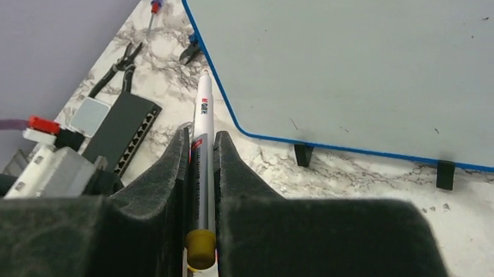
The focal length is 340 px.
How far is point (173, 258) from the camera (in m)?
0.08
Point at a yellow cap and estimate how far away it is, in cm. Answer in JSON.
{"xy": [200, 240], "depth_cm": 9.0}
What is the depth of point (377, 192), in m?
0.35
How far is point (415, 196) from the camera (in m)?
0.33
